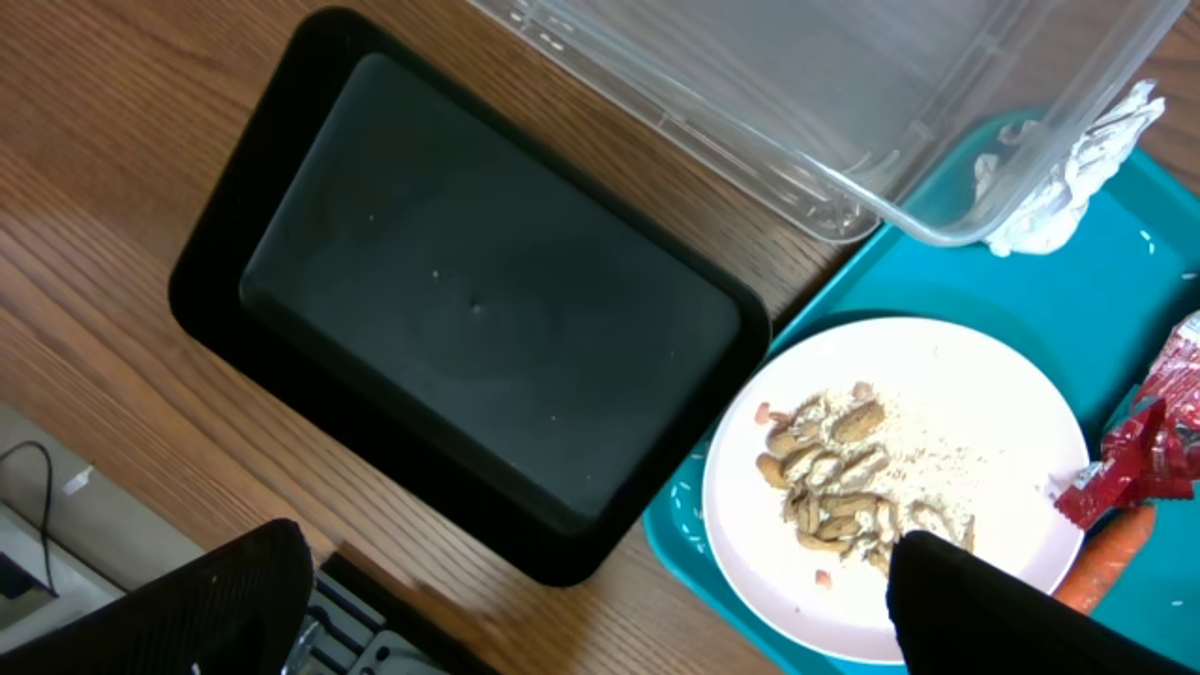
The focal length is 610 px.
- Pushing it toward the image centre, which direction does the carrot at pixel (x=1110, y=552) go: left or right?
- left
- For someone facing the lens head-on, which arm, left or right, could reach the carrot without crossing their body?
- left
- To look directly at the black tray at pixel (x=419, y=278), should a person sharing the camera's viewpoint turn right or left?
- left
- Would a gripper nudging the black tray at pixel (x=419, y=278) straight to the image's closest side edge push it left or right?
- left
